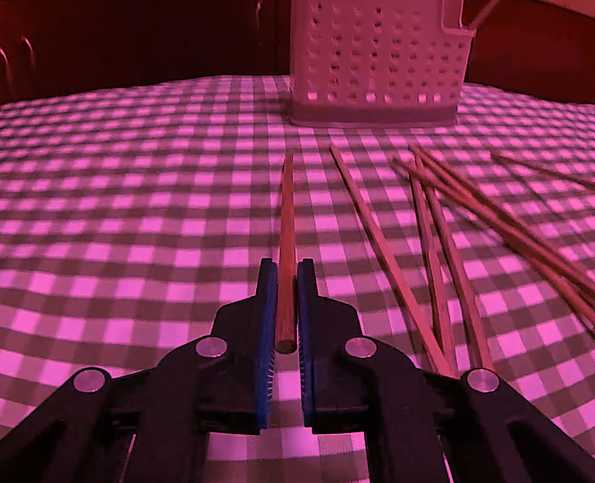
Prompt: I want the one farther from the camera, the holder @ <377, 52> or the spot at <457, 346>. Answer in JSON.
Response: {"answer": "holder @ <377, 52>"}

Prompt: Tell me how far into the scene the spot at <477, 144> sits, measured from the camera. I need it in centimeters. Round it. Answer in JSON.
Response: {"answer_cm": 37}

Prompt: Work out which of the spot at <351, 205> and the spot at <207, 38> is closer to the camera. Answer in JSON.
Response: {"answer": "spot at <351, 205>"}

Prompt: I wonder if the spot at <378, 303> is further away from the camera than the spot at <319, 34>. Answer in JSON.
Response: {"answer": false}

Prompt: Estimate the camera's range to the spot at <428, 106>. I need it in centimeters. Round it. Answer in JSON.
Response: {"answer_cm": 37}

